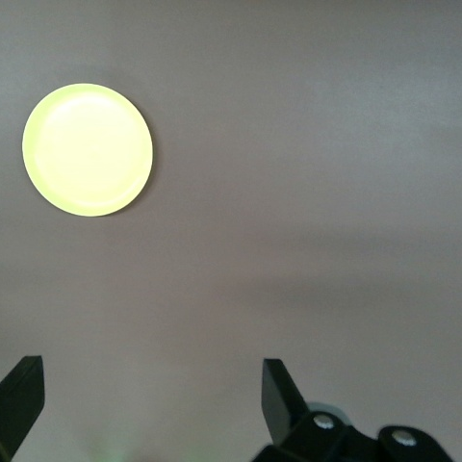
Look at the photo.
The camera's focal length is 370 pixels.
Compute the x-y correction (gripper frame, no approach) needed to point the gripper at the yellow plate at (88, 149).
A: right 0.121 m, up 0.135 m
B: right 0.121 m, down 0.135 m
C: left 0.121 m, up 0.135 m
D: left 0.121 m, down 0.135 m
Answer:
C
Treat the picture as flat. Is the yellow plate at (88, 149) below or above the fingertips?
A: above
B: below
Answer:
A
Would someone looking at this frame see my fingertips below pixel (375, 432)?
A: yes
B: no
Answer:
B
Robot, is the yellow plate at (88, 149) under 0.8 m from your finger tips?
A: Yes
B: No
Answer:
A
